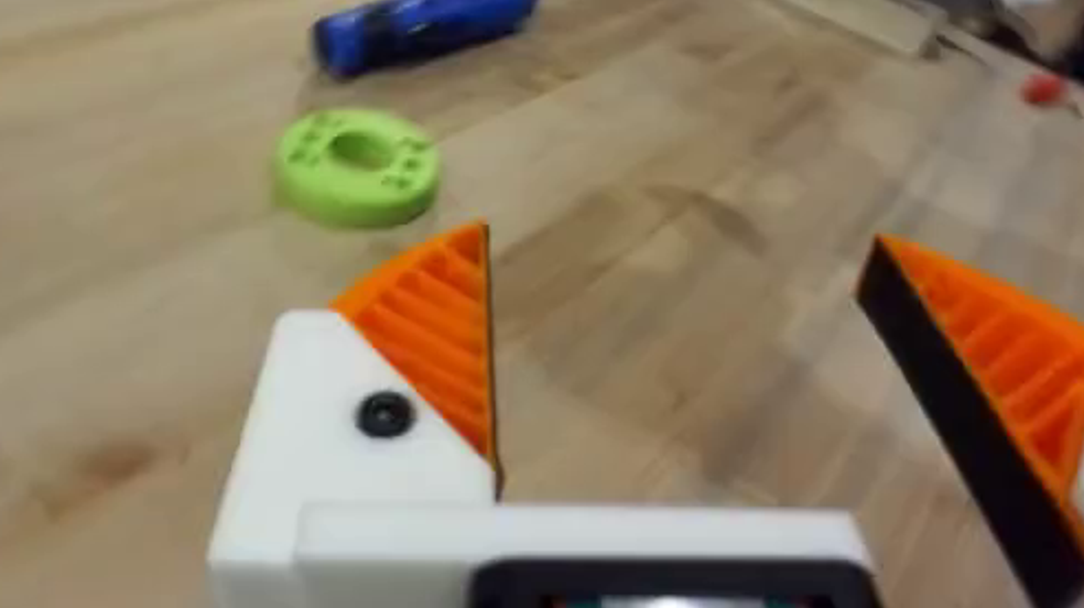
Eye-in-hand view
Quick check: the lime-green round disc wider than 8 inches? Answer yes or no.
No
Camera-wise, the lime-green round disc or the wooden table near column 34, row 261, which is closer?
The wooden table
How much distance separates the camera from the screwdriver? Round it. Say it as you would aloud.
Twenty-two inches
